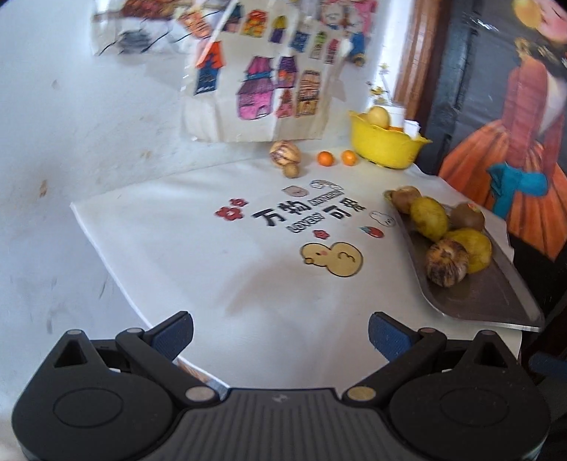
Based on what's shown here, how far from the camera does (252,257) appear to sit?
0.831 feet

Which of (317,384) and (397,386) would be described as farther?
(317,384)

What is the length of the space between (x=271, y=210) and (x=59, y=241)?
0.286 meters

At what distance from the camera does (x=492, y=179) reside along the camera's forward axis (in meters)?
0.746

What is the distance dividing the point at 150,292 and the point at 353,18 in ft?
2.217

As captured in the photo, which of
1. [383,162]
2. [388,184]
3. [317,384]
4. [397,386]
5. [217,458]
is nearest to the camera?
[217,458]

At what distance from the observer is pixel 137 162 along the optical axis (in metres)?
0.324

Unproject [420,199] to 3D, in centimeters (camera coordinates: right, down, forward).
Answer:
(19.5, -4.7, 35.7)

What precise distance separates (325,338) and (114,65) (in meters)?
0.356

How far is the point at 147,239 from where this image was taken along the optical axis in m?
0.244

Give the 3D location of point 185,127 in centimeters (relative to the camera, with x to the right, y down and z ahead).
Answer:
(-13.8, -14.8, 35.3)

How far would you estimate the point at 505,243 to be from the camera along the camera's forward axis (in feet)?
1.399

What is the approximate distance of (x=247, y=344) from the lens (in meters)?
0.173

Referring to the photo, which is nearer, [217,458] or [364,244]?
[217,458]

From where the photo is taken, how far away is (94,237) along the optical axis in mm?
228

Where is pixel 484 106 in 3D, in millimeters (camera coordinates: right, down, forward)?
(675, -433, 675)

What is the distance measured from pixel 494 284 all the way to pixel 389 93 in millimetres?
608

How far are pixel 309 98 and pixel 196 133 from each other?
0.278 meters

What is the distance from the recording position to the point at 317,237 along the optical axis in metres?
0.305

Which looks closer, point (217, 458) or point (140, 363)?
point (217, 458)

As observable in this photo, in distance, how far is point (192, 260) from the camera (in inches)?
9.18

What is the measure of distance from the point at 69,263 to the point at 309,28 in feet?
1.828

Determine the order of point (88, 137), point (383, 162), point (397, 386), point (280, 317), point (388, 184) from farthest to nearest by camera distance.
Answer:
point (383, 162) > point (388, 184) > point (88, 137) > point (280, 317) > point (397, 386)
